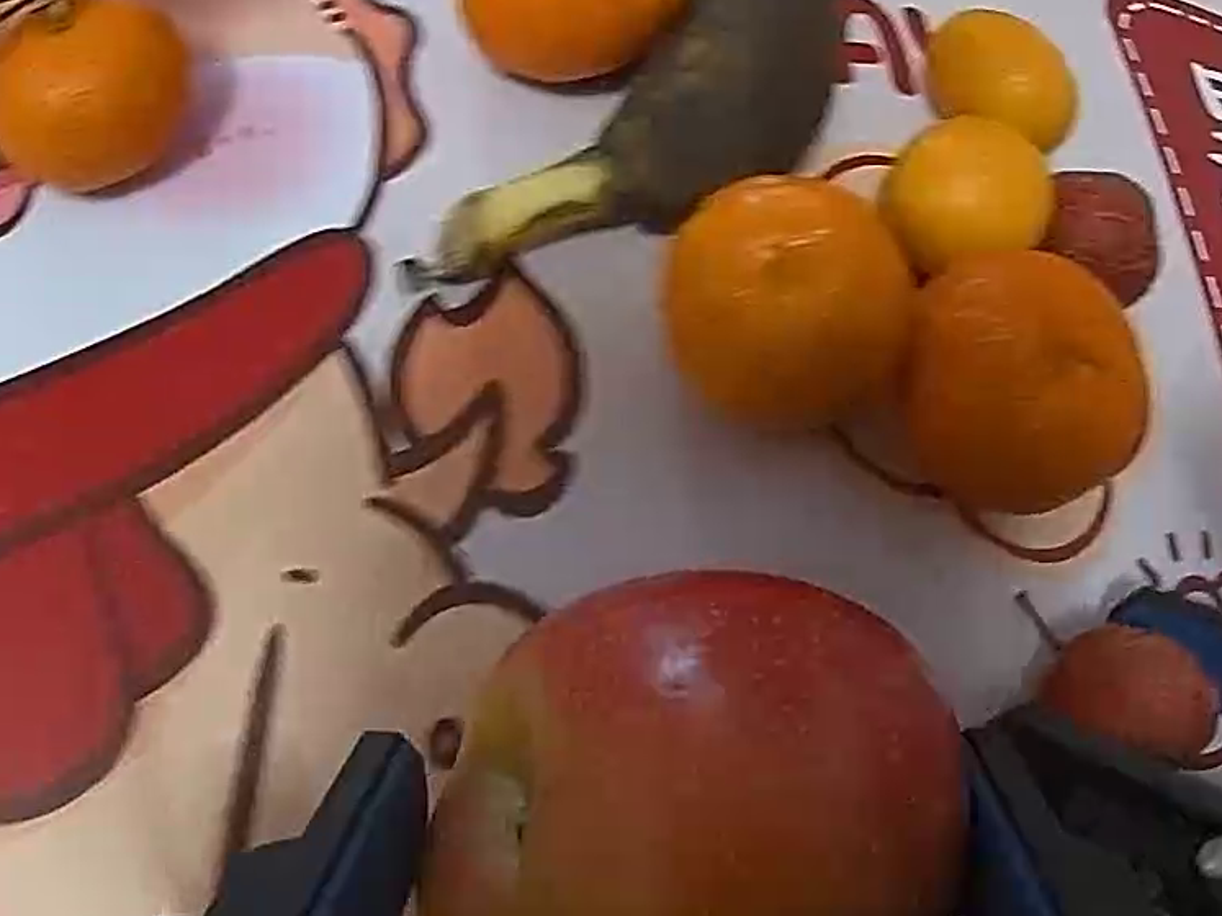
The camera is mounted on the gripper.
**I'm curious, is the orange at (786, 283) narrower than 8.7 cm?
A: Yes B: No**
A

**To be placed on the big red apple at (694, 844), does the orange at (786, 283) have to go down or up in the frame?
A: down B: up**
A

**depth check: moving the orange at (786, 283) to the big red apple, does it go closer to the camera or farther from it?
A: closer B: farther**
A

